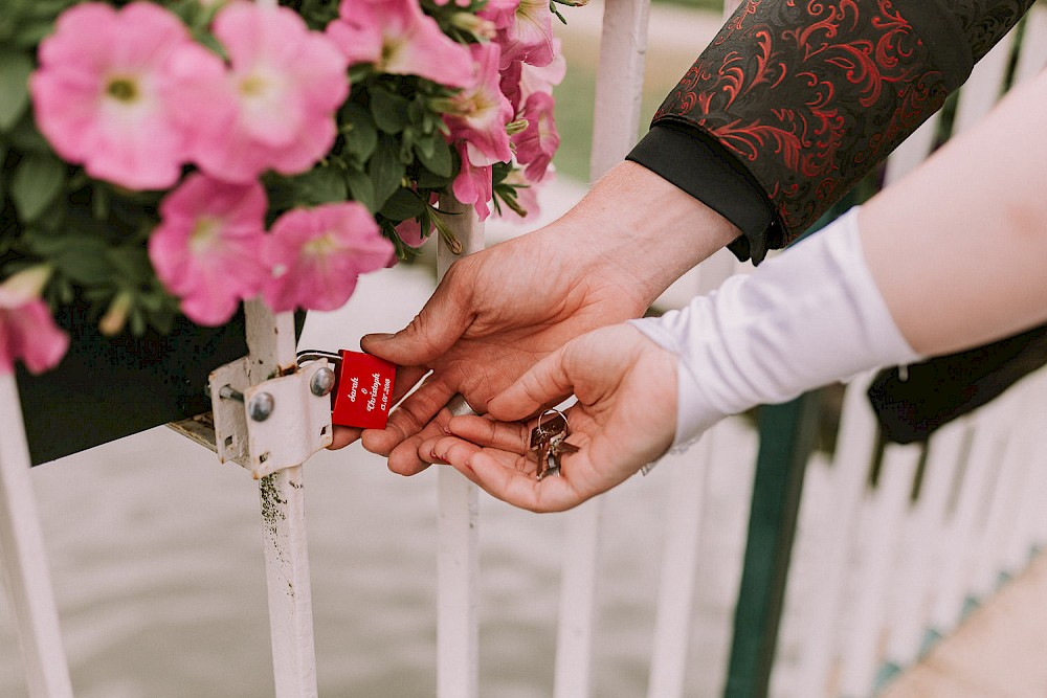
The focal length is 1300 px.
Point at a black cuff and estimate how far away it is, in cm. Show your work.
Position in the image: (711, 182)
Edges: (651, 127), (775, 239)
Apparent size = sqrt((775 - 651)**2 + (239 - 127)**2) = 167 px
Real size ~ 10.9 cm
Distance from the camera = focal length * real size / apparent size = 1300 * 10.9 / 167 = 84.9 cm
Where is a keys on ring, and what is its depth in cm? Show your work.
Position in the image: (551, 443)
Edges: (547, 476), (555, 409)
Apparent size = sqrt((555 - 547)**2 + (476 - 409)**2) = 67 px
Real size ~ 4.1 cm
Distance from the camera = focal length * real size / apparent size = 1300 * 4.1 / 67 = 79.6 cm
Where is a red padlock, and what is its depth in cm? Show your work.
Position in the image: (358, 387)
Edges: (327, 352), (384, 427)
Apparent size = sqrt((384 - 327)**2 + (427 - 352)**2) = 94 px
Real size ~ 5.5 cm
Distance from the camera = focal length * real size / apparent size = 1300 * 5.5 / 94 = 76.1 cm
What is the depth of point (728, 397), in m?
0.70
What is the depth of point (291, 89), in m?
0.53
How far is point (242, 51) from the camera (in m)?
0.52
